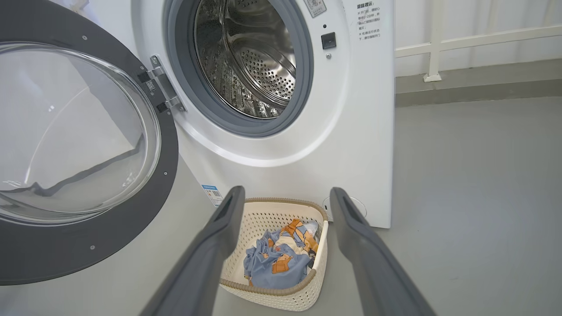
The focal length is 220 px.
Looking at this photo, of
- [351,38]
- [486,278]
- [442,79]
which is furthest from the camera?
[442,79]

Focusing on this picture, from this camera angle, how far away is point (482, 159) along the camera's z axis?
658 mm

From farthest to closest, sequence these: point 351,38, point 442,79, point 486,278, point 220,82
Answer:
point 442,79, point 220,82, point 486,278, point 351,38

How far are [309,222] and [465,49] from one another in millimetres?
1115

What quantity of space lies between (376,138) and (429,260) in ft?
1.011

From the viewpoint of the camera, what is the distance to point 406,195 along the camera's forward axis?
2.054 feet

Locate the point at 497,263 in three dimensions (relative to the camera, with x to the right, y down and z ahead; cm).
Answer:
(44.1, 21.5, 41.9)

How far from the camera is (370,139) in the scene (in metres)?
0.404

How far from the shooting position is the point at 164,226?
2.686ft

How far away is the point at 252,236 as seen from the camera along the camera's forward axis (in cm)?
62.5

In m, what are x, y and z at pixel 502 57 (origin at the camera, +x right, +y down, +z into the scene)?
(1.014, -0.462, 0.940)

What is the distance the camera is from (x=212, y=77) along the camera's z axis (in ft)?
1.857

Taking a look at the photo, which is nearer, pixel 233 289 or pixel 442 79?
pixel 233 289

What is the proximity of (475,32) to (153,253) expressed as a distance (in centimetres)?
152.5

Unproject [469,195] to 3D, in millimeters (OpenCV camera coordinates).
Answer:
(506, 101, 569)

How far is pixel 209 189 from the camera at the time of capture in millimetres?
742

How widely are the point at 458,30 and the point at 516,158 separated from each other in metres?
0.621

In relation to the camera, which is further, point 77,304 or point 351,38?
point 77,304

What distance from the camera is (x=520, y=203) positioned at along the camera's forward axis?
0.505 meters

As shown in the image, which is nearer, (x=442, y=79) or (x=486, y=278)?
(x=486, y=278)

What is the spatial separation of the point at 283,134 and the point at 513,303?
0.537 meters

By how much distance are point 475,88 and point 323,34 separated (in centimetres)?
96.0

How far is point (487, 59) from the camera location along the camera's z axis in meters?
0.965
